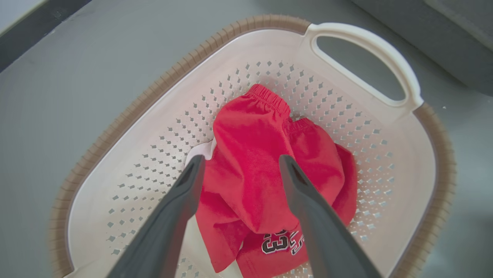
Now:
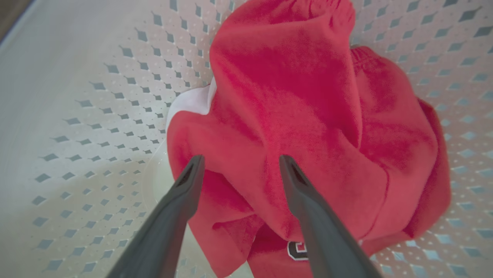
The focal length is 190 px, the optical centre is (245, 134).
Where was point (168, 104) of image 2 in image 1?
[185, 153]
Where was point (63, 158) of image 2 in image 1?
[126, 186]
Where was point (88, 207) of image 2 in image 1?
[132, 220]
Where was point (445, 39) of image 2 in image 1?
[343, 116]
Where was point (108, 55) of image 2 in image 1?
[161, 131]
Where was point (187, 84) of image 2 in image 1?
[198, 141]
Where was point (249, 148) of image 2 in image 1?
[236, 181]
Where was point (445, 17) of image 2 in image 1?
[339, 106]
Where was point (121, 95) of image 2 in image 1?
[162, 150]
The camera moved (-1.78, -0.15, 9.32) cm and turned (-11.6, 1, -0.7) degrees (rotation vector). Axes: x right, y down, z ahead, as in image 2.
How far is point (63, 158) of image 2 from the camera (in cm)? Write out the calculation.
Same point in image 1: (126, 186)
Lens distortion: too large to triangulate
Estimated depth ~ 11.6 cm
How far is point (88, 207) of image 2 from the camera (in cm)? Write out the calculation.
Same point in image 1: (132, 220)
Lens distortion: too large to triangulate
Estimated depth ~ 14.2 cm
